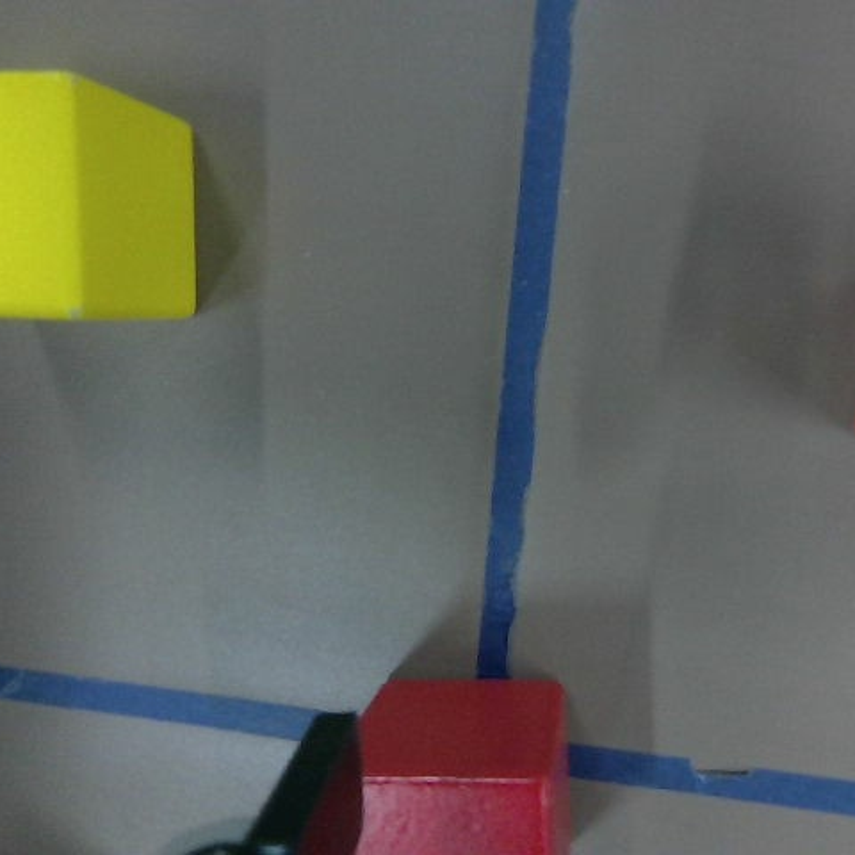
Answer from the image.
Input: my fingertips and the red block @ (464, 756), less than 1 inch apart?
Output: No.
